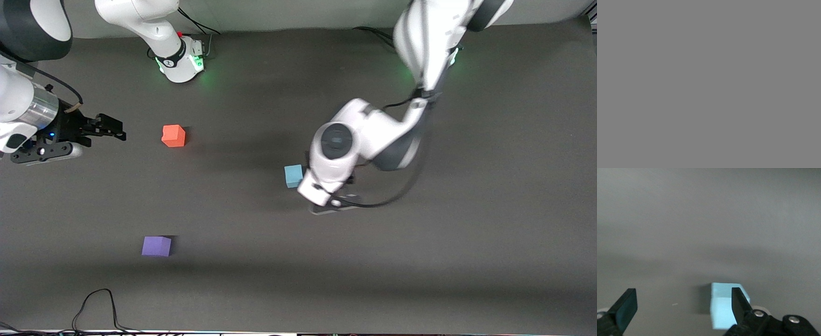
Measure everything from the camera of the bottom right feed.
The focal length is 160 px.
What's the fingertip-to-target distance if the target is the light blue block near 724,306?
15.2 cm
